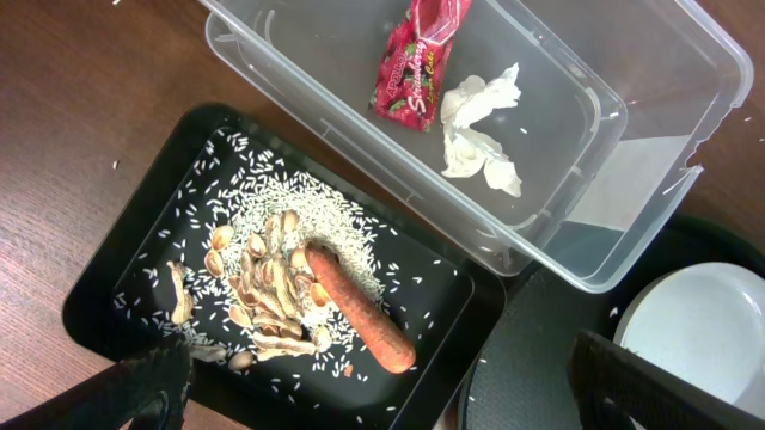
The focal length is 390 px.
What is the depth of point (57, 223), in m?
0.279
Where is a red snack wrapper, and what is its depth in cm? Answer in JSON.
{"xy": [412, 66], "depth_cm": 29.7}
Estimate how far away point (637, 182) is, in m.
0.277
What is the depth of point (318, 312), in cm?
30.8
